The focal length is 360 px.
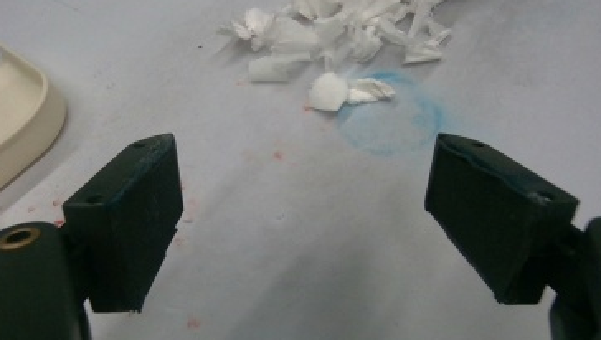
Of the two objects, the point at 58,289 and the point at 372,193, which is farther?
the point at 372,193

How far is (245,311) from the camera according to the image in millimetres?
120

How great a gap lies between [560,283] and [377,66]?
0.13 m

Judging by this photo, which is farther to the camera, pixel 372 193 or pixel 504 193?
pixel 372 193

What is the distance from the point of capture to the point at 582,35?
17.4 centimetres

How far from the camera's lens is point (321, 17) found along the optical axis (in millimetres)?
205

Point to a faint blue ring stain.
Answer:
(388, 118)

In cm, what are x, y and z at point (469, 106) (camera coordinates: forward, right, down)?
(15.9, 7.3, -2.7)

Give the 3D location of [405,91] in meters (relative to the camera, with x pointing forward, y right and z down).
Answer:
(0.168, 0.048, -0.036)

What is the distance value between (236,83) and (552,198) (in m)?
0.15

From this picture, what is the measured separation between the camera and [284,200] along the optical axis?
0.14 m

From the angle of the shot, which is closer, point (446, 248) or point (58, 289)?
point (58, 289)

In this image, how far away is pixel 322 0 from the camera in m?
0.21

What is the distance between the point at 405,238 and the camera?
128 millimetres

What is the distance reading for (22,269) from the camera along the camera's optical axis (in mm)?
59

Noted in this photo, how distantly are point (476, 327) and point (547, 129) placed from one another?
8.7 centimetres

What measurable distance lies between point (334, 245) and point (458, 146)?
5.7 centimetres

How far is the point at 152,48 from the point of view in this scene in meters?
0.21
